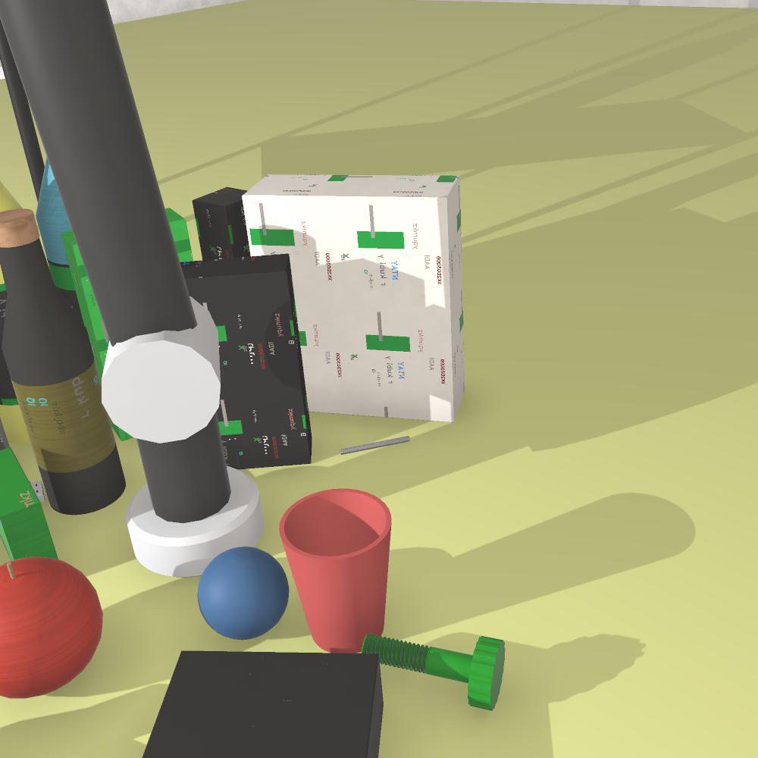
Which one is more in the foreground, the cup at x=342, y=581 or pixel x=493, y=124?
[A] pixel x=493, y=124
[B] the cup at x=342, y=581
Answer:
B
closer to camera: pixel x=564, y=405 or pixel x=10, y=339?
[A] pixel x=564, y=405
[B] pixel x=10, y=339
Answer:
B
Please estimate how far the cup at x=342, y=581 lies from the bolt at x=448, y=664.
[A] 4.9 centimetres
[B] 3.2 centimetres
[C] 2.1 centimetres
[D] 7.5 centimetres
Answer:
D
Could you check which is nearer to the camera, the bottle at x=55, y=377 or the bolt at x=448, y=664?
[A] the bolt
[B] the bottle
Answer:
A
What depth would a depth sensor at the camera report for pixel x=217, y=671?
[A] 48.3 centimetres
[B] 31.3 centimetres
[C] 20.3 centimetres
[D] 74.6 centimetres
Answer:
A
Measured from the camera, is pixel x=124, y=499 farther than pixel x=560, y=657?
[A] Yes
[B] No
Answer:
A
